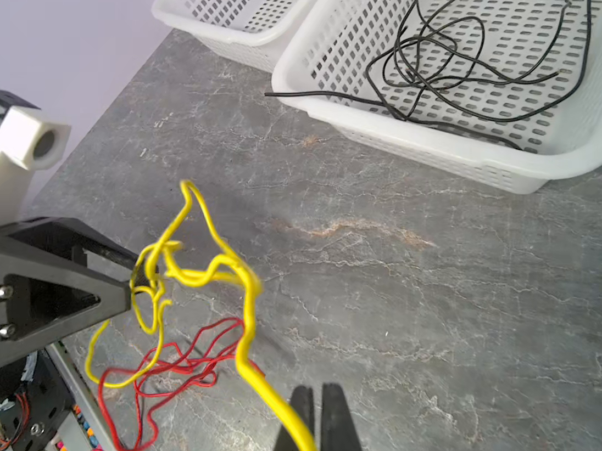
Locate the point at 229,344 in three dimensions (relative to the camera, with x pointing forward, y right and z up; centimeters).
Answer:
(36.6, -6.7, -10.5)

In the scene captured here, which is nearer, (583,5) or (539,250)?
(539,250)

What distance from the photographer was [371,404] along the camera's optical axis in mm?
295

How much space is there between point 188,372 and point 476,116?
0.36 metres

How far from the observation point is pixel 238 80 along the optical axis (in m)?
0.53

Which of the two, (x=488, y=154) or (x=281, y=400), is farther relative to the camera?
(x=488, y=154)

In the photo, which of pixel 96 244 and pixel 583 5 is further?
pixel 583 5

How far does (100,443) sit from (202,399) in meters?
0.12

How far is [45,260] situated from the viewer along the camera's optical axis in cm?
22.1

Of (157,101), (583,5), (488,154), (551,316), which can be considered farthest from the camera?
(157,101)

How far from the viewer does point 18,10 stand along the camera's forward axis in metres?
0.56

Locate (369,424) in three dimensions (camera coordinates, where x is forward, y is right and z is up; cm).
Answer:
(29.0, 5.3, -14.0)

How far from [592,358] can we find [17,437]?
53.6 centimetres

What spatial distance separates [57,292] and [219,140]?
0.28 meters

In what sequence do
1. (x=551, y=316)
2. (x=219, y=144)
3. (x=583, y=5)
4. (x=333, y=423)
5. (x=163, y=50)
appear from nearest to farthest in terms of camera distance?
(x=333, y=423)
(x=551, y=316)
(x=583, y=5)
(x=219, y=144)
(x=163, y=50)

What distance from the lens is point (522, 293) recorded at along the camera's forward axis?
27.8 cm

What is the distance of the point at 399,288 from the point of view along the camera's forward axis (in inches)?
12.53

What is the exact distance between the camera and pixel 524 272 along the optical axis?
11.13 inches

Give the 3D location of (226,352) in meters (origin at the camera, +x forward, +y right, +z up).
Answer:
(0.362, -0.069, -0.111)

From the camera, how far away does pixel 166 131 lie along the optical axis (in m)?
0.55

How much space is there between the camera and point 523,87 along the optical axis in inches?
13.05

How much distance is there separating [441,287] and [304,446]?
10.21 inches

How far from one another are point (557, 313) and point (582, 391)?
4.8cm
